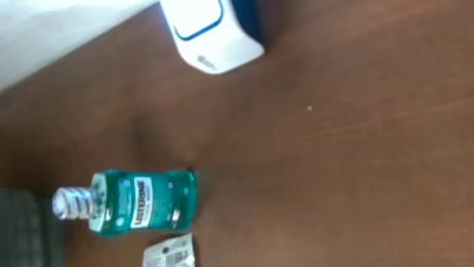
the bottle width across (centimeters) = 6.8
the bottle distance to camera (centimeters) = 49.8
